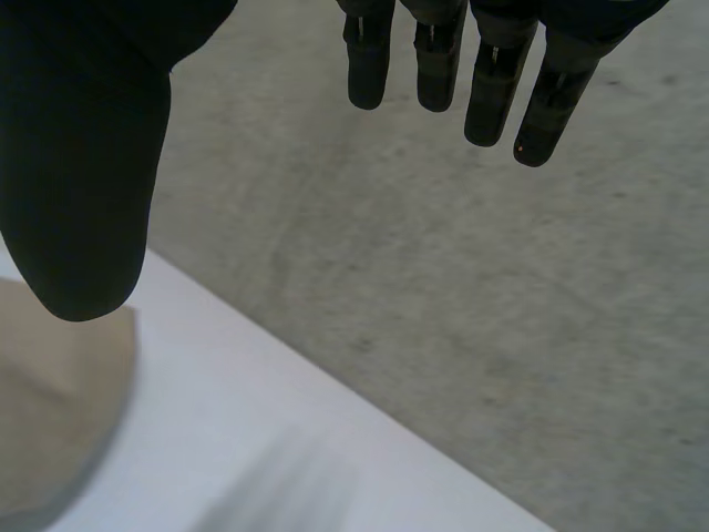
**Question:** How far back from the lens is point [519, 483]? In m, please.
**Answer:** 0.635 m

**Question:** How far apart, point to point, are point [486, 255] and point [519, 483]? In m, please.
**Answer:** 0.339 m

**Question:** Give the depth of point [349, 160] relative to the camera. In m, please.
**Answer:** 0.666 m

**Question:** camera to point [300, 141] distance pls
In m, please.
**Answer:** 0.684 m

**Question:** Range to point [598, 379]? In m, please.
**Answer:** 0.594 m

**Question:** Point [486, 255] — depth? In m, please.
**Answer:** 0.623 m

